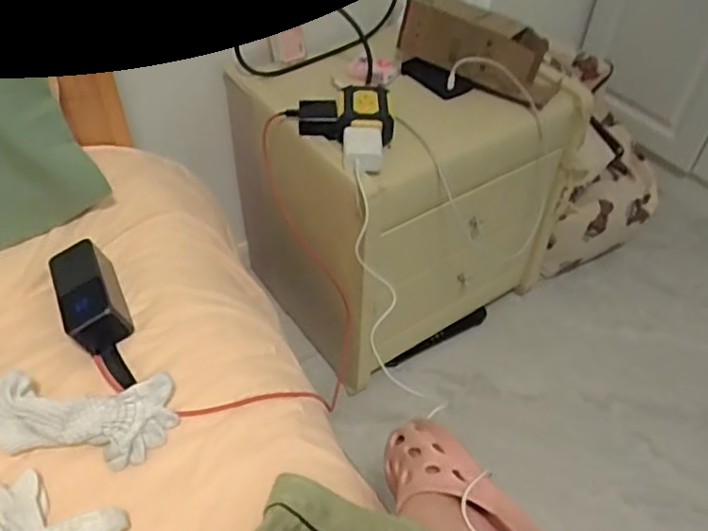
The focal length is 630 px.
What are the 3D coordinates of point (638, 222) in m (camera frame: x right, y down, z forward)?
(0.633, -0.096, 1.396)

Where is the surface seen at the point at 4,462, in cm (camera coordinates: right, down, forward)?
(-32.5, 18.3, 58.3)

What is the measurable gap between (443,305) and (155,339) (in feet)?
2.102

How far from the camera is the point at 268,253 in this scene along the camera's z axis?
1.260 metres

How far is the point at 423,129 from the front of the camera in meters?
1.025

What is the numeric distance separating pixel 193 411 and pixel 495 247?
67.6cm

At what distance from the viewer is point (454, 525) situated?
56.5cm

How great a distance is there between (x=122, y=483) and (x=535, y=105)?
31.07 inches

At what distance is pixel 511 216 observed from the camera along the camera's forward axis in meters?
1.077

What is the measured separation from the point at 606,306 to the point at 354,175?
773 mm

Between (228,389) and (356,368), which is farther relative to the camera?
(356,368)

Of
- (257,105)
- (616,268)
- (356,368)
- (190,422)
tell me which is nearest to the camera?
(190,422)

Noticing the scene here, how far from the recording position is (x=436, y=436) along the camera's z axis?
2.239 feet

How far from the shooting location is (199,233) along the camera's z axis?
0.824m

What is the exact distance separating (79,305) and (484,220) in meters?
0.660

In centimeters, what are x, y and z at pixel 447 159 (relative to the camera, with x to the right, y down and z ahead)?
(15.6, -17.8, 104.9)

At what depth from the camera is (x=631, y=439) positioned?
45.73 inches

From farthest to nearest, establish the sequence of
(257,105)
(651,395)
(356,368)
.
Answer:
(651,395)
(356,368)
(257,105)

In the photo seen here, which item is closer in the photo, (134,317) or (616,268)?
(134,317)

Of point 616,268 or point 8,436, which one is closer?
point 8,436

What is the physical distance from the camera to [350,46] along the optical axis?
106.3 centimetres

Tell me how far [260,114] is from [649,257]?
0.941 metres

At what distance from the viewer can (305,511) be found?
0.545 meters
